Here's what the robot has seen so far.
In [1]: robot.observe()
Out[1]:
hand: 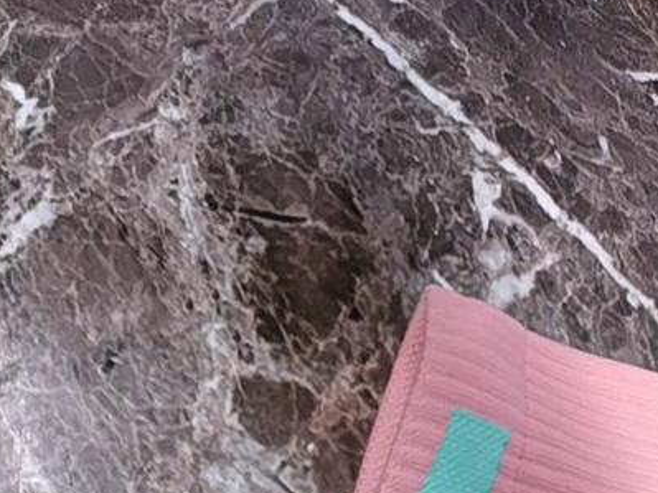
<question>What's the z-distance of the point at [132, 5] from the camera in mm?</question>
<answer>184</answer>
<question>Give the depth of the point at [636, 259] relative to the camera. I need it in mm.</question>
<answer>148</answer>
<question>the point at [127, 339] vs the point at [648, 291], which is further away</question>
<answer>point at [648, 291]</answer>
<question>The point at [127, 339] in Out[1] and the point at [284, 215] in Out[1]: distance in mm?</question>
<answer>49</answer>
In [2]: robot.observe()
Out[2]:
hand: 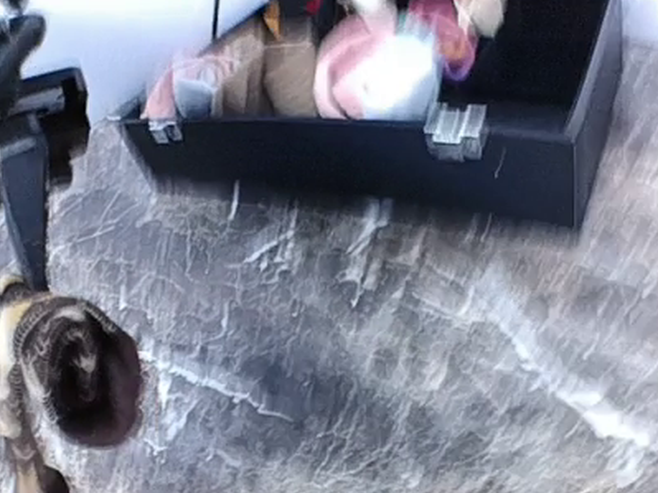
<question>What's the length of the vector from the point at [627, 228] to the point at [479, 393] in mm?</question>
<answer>140</answer>
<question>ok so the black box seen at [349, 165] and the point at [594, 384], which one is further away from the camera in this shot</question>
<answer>black box seen at [349, 165]</answer>
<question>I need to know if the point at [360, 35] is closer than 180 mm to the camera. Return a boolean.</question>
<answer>false</answer>
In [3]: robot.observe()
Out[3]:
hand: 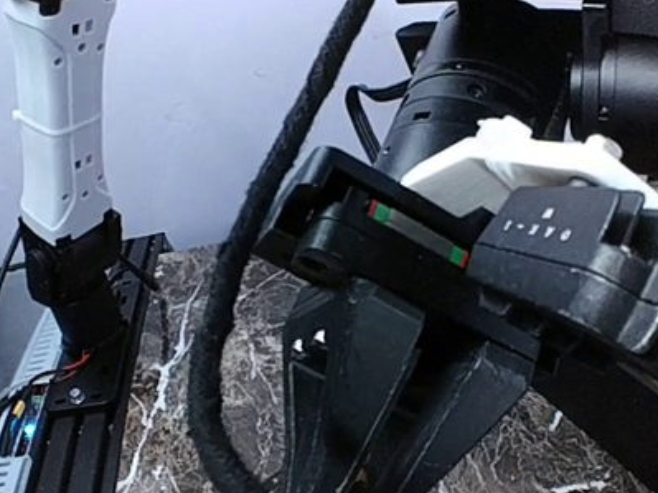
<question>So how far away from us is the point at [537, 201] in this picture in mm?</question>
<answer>96</answer>
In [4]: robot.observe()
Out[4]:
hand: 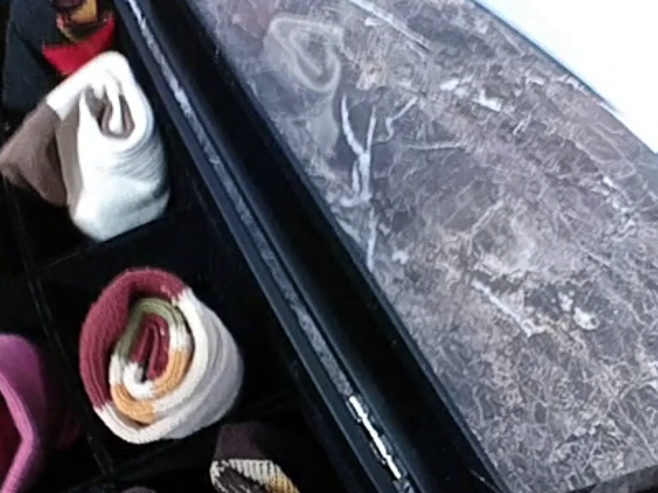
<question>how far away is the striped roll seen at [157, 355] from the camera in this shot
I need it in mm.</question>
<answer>155</answer>
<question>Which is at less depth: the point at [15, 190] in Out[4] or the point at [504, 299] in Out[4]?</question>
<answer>point at [15, 190] in Out[4]</answer>
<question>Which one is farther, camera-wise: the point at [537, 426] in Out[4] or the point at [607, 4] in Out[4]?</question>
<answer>point at [607, 4] in Out[4]</answer>
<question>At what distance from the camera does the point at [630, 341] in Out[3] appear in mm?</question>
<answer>68</answer>
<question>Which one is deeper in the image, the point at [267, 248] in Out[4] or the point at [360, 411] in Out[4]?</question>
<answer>point at [267, 248] in Out[4]</answer>
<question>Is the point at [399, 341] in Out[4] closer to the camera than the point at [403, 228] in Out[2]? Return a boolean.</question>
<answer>true</answer>
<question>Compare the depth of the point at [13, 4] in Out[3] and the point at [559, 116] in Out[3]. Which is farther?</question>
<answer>point at [13, 4] in Out[3]</answer>
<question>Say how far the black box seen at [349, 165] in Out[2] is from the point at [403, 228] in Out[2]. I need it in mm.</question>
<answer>52</answer>
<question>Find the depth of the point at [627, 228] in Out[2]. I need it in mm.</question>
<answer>299</answer>
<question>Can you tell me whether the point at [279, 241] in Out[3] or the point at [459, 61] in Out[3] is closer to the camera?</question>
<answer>point at [279, 241] in Out[3]</answer>
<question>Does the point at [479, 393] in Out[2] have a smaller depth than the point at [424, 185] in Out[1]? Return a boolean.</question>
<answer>false</answer>
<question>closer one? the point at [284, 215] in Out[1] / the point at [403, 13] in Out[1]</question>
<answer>point at [284, 215] in Out[1]</answer>
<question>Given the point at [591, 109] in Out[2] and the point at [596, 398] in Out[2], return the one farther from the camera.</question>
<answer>point at [591, 109] in Out[2]</answer>
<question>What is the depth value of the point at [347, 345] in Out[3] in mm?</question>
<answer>134</answer>
